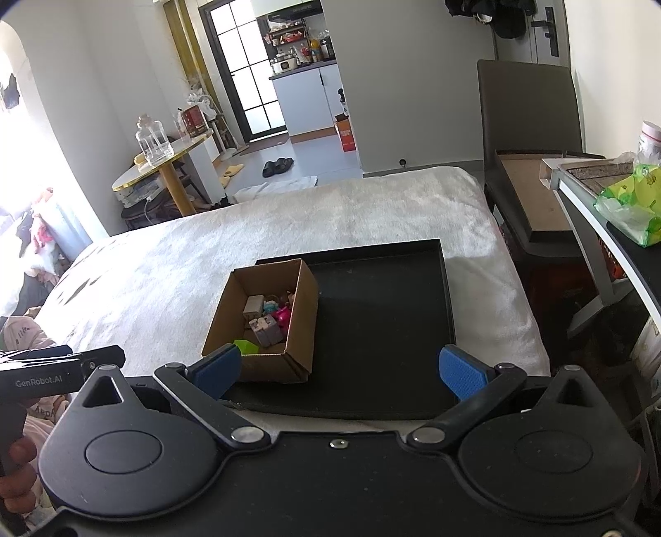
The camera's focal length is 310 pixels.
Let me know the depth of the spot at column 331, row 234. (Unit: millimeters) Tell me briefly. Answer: Roughly 712 mm from the viewpoint.
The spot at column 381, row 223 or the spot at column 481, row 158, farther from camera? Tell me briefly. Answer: That would be the spot at column 481, row 158.
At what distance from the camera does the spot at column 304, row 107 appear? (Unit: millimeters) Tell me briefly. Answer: 2446 mm, roughly.
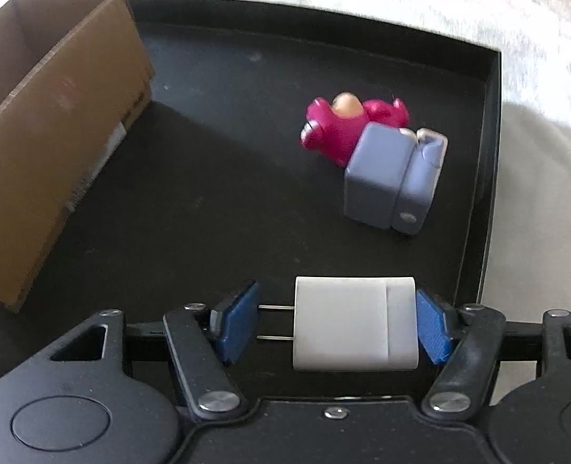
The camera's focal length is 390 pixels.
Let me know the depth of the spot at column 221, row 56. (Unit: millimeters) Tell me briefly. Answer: Roughly 280 mm from the viewpoint.
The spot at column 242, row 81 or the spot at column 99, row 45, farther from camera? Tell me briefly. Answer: That would be the spot at column 242, row 81.
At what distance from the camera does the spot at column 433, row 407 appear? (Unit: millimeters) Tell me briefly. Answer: 56 mm, roughly.
